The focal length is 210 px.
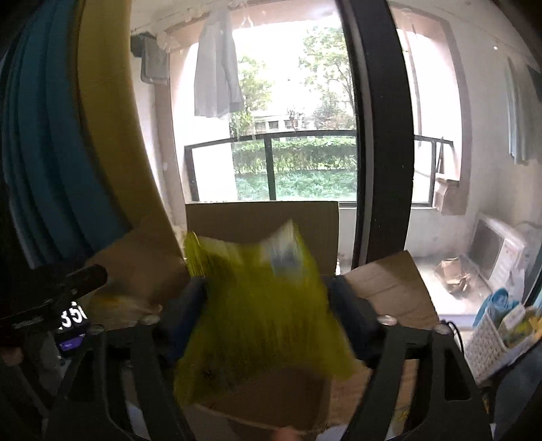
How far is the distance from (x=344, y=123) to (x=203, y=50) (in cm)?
119.9

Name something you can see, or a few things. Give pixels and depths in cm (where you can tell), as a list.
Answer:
- box (236,220): 33.8 cm
- white basket (488,339)
- yellow-green snack bag (257,322): 11.0 cm

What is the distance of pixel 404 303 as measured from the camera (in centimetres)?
17.7

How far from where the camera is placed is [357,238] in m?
0.328

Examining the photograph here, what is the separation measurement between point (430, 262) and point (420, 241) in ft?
0.776

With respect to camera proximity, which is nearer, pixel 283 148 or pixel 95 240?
pixel 95 240

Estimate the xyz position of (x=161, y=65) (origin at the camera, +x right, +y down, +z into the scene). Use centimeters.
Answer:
(-73.8, -108.0, 99.3)

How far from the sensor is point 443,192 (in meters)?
1.341

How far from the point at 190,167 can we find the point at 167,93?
73.0 centimetres

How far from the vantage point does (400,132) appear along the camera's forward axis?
0.693 ft

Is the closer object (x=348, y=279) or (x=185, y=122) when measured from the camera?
(x=348, y=279)

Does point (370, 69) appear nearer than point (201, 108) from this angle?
Yes

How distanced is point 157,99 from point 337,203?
1.817 m

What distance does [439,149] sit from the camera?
134.1 centimetres

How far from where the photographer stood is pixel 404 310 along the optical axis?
16.9 cm

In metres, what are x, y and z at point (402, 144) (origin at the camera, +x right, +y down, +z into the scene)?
(0.175, -0.100, 0.217)

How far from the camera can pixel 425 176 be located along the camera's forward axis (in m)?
1.482

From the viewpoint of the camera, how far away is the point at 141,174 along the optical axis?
0.914 ft
